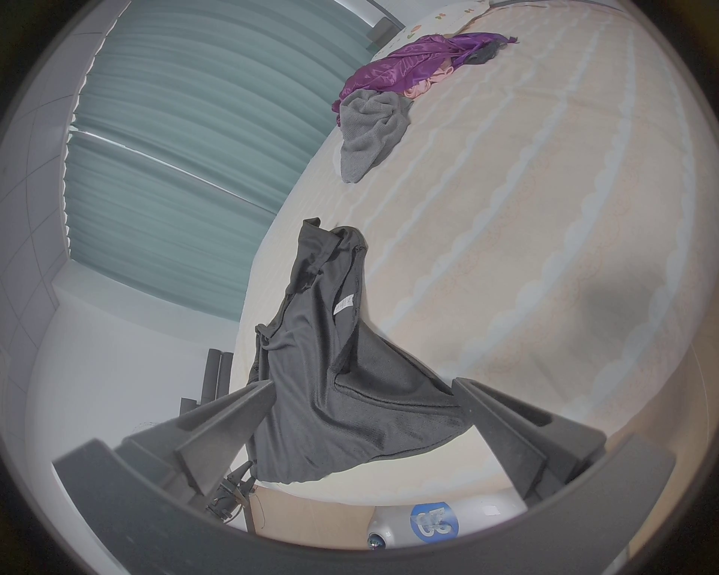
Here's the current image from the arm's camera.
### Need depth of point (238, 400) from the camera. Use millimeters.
63mm.

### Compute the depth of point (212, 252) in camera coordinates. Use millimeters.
1606mm.

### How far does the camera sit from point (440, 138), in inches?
8.7in.

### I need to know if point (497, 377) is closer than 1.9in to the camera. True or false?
False.

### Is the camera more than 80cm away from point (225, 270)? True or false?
True.

